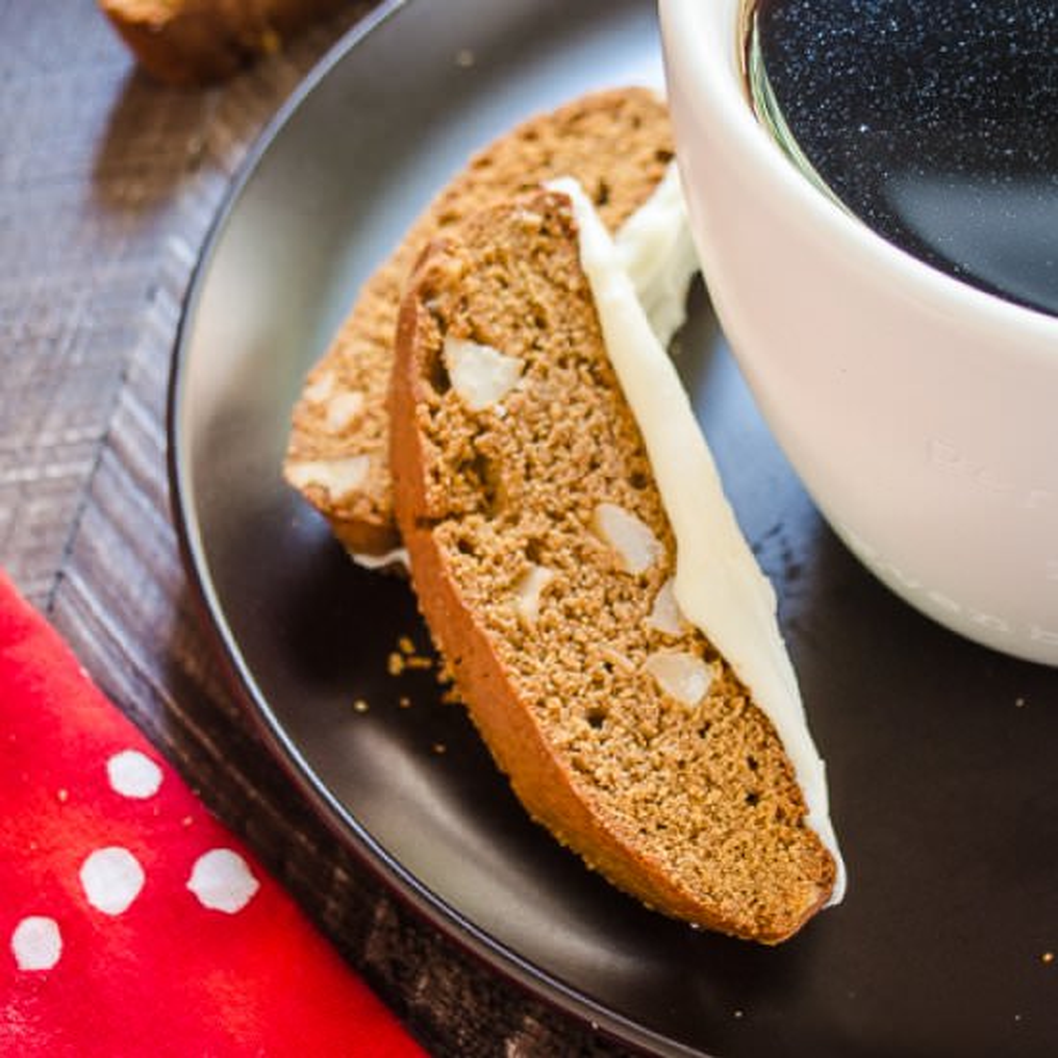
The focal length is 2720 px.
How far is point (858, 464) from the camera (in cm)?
31.9
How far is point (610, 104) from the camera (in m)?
0.399
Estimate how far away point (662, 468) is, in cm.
35.3
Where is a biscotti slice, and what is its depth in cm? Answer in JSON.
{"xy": [581, 591], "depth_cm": 34.9}
